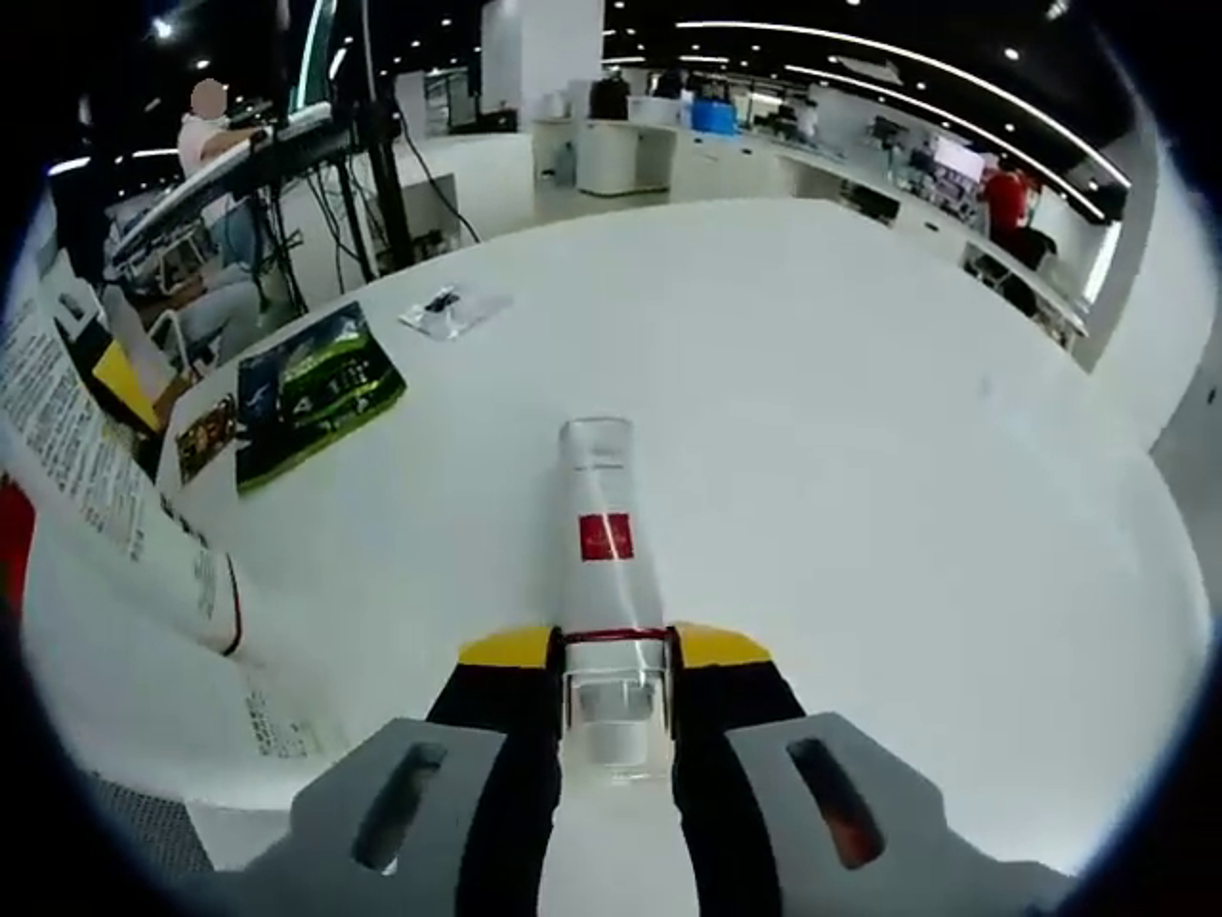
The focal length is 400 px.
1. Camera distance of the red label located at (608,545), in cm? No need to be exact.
11 cm
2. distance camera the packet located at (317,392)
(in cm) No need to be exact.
20 cm
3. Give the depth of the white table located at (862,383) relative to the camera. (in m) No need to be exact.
0.22 m
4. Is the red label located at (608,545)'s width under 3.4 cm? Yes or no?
Yes
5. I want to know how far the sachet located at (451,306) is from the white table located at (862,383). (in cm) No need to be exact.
29 cm
